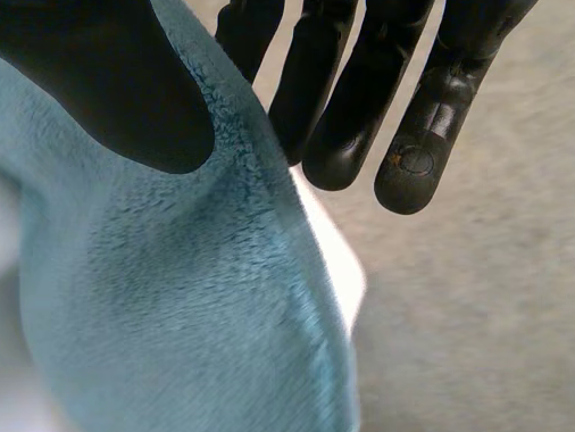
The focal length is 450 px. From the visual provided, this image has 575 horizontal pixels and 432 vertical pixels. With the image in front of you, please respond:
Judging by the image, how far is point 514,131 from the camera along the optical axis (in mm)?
650

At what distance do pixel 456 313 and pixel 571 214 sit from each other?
0.792 ft

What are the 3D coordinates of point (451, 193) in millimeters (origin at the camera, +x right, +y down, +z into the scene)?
(257, -35, 714)

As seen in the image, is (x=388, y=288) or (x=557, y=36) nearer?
(x=557, y=36)

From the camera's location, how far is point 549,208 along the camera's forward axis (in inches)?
26.58

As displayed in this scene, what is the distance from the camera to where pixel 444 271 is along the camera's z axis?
0.77 m

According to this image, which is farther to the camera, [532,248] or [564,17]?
[532,248]

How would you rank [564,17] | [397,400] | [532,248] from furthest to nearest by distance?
[397,400] → [532,248] → [564,17]

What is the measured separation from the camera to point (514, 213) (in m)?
0.69

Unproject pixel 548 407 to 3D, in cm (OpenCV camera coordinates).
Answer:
(44.9, 33.0, 80.1)

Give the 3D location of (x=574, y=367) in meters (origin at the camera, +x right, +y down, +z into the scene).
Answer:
(0.467, 0.247, 0.757)

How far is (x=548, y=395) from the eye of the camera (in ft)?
2.60

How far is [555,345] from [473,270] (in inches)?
6.99

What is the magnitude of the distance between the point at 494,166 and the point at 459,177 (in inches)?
2.03

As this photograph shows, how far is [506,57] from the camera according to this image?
2.024 ft

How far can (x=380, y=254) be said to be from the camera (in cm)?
79.4

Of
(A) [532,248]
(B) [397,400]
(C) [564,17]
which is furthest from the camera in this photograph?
(B) [397,400]

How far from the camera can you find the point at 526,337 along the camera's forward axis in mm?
763

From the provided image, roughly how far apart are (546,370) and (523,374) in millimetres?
36

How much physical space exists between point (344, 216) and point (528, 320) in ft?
1.11

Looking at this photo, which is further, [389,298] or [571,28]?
[389,298]

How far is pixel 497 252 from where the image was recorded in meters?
0.73

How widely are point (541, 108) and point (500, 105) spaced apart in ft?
0.17
